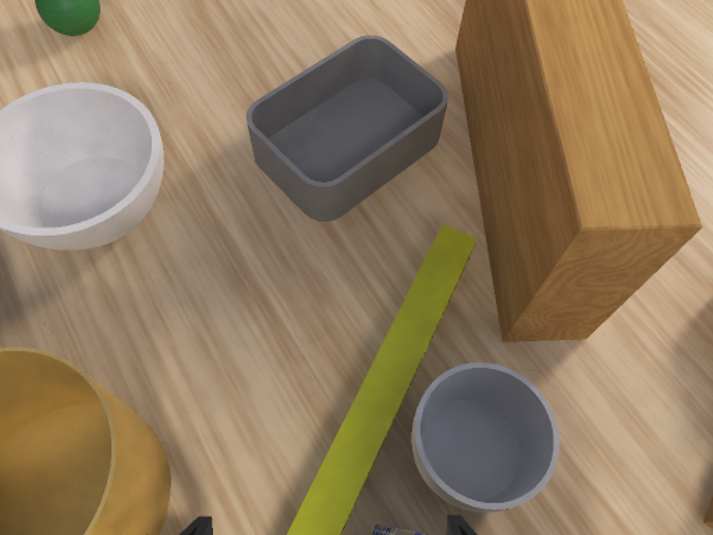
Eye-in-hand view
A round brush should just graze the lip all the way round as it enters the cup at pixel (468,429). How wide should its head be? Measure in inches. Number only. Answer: 2.2
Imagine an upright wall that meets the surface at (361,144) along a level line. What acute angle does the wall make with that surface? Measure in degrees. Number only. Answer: 90
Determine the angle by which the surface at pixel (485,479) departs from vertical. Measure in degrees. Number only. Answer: 90
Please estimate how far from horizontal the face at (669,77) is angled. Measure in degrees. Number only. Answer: 0
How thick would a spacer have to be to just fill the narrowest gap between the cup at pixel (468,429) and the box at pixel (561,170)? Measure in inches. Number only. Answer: 1.2
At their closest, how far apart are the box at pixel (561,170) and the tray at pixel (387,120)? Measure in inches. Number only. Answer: 0.7
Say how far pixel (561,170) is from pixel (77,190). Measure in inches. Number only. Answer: 10.7
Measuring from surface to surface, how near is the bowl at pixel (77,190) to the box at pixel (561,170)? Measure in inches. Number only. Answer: 7.1
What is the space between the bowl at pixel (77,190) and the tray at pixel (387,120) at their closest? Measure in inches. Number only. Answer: 1.9
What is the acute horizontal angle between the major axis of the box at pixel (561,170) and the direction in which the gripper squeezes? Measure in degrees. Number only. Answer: 88
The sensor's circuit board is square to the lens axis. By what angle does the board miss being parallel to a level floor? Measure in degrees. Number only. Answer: 27
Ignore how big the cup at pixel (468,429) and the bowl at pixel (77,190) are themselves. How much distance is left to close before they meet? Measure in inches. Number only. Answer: 6.8
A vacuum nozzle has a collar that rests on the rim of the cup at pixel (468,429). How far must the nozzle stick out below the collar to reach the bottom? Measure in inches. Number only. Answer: 1.5
